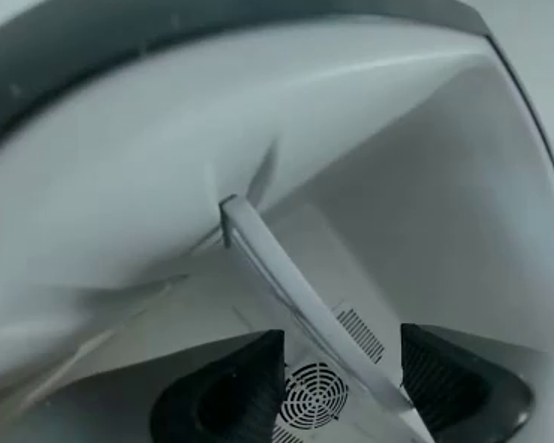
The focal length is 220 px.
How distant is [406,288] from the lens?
0.196m

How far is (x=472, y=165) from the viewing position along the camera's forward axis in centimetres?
8.5

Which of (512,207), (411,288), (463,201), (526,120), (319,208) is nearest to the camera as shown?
(526,120)

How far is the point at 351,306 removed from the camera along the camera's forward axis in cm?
23.8

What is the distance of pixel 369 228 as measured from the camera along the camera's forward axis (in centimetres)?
19.4

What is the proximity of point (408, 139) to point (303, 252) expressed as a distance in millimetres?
157

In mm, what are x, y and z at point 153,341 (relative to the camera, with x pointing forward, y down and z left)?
(188, 104, 113)

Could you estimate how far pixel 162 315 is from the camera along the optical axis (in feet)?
0.627

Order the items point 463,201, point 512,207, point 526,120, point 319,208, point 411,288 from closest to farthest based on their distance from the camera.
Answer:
point 526,120 < point 512,207 < point 463,201 < point 411,288 < point 319,208

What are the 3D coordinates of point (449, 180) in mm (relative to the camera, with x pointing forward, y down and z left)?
(101, -23, -95)

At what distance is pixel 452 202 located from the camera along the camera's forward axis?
10.7 centimetres

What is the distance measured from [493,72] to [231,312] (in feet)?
0.805

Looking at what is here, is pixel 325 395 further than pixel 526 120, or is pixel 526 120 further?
pixel 325 395

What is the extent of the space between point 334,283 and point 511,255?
0.174 m

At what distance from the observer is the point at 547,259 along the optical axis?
6.7cm

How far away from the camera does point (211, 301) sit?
20.3cm

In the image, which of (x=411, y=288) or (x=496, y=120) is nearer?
(x=496, y=120)

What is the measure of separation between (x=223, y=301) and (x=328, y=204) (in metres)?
0.137

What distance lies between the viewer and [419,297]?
0.608ft

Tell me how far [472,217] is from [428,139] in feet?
0.179

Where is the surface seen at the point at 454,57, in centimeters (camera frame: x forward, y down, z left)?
(4.5, -5.1, -5.1)

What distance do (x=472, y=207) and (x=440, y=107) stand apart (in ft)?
0.200

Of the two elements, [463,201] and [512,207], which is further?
[463,201]
